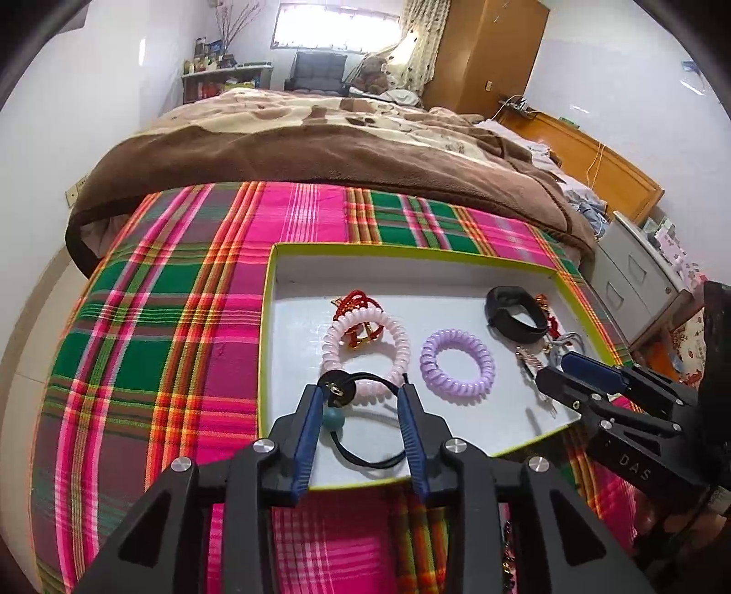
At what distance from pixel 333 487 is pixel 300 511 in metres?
0.039

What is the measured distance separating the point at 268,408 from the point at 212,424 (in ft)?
0.116

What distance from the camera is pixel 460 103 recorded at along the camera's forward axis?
1558 millimetres

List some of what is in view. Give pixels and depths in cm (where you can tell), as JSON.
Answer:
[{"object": "teal bead", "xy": [333, 418], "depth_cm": 13.4}, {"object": "brown blanket", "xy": [320, 151], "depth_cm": 56.5}, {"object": "grey cabinet", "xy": [640, 274]}, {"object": "plaid cloth", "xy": [174, 329], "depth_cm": 15.8}, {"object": "pink coil tie", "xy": [366, 343]}]

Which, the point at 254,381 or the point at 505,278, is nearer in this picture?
the point at 254,381

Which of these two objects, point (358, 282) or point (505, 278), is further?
point (505, 278)

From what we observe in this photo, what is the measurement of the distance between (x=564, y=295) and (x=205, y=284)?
332 mm

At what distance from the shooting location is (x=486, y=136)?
103.3 centimetres

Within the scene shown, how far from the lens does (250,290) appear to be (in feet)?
0.633

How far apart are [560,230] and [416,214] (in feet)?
2.349

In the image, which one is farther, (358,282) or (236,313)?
(358,282)

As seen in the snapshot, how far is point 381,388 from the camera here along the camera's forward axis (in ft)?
0.517

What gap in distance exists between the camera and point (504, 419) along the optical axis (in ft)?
0.527

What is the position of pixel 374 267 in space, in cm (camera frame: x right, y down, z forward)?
(0.9, -3.9, 20.7)

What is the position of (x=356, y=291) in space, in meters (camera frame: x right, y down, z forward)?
(-0.004, -0.018, 0.177)

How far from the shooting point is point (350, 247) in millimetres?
195

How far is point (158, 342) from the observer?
0.489 feet

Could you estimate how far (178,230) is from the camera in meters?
0.220
